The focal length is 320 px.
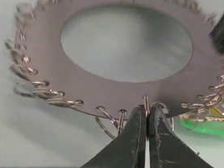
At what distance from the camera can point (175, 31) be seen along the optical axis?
0.246 metres

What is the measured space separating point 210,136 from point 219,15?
0.344ft

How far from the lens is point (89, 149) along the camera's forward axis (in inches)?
8.22

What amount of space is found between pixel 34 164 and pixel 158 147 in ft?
0.416

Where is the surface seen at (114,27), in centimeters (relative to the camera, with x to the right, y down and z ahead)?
(0.3, -4.3, 24.4)

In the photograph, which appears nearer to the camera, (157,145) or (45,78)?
(157,145)

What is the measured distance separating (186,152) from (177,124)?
127 mm

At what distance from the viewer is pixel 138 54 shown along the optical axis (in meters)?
0.237

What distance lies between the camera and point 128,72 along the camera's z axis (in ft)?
0.755

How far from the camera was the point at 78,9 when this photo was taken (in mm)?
241

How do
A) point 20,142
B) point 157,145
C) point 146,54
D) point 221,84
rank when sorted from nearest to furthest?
1. point 157,145
2. point 221,84
3. point 20,142
4. point 146,54

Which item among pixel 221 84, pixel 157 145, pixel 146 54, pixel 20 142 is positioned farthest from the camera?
pixel 146 54

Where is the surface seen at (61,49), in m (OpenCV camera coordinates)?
(-0.033, -0.023, 0.217)

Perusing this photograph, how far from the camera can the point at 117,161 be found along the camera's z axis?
8.8 centimetres

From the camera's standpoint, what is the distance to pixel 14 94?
22.0cm

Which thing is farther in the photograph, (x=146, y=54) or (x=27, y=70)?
(x=146, y=54)

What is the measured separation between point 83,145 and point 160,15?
0.386 ft

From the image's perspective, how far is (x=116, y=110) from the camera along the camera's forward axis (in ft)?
0.581

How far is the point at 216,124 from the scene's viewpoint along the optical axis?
0.709 ft

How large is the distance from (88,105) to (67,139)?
4.1 cm

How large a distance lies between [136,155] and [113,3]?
17.7 centimetres

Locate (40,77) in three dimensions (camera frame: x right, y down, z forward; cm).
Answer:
(-4.2, -0.4, 19.5)

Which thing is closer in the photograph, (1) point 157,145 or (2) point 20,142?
(1) point 157,145
